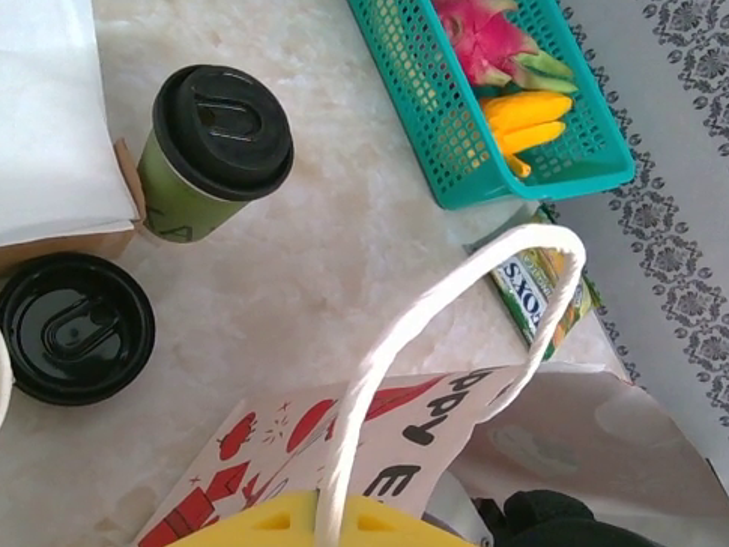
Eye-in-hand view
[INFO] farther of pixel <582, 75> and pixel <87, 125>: Pixel <582, 75>
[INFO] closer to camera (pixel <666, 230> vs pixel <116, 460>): Pixel <116, 460>
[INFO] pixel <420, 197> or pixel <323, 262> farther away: Pixel <420, 197>
